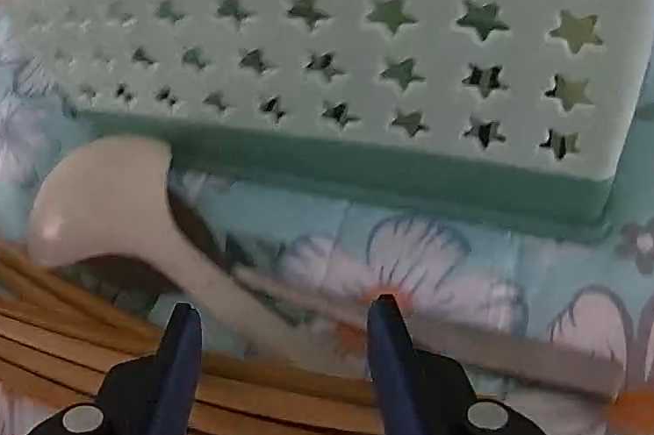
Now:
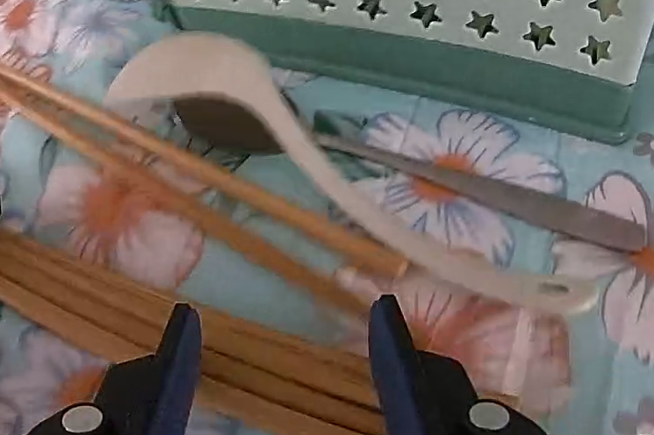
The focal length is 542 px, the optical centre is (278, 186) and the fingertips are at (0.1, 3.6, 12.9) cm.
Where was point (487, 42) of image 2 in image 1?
[419, 142]
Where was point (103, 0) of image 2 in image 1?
[13, 99]
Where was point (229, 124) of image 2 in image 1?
[129, 265]
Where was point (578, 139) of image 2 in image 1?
[544, 242]
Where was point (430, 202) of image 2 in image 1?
[356, 352]
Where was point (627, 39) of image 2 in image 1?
[601, 128]
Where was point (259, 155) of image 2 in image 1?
[168, 294]
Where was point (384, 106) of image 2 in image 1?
[306, 223]
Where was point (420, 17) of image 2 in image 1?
[334, 118]
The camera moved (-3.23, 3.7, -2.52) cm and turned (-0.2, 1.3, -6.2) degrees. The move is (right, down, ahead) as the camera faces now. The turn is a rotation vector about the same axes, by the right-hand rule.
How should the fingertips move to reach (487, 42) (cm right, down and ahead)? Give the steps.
In image 1: (419, 142)
Lens distortion: too large to triangulate
Depth by eye ≈ 15.4 cm
Right of the camera ≈ 6.4 cm
Down from the camera ≈ -4.4 cm
From the fingertips = (right, down, depth) − fingertips = (6.4, -4.4, 15.4) − (0.1, 3.6, 12.9) = (6.3, -8.0, 2.5) cm
Between the fingers? no
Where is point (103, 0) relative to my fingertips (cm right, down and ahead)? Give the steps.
In image 1: (13, 99)
Lens distortion: too large to triangulate
Depth by eye ≈ 23.4 cm
Right of the camera ≈ -8.2 cm
Down from the camera ≈ -8.7 cm
From the fingertips = (right, down, depth) − fingertips = (-8.2, -8.7, 23.4) − (0.1, 3.6, 12.9) = (-8.3, -12.3, 10.5) cm
Between the fingers? no
